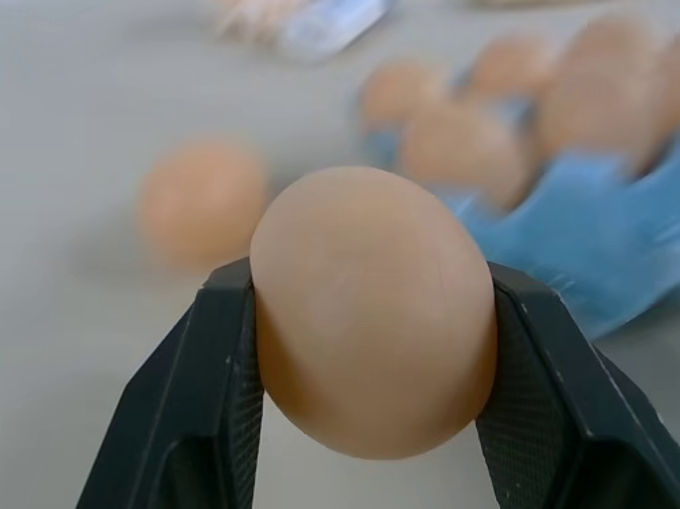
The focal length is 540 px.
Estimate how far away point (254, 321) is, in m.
0.080
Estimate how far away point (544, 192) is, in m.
0.156
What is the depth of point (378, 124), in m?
0.201
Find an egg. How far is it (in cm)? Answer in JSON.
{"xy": [372, 282], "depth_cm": 7.5}
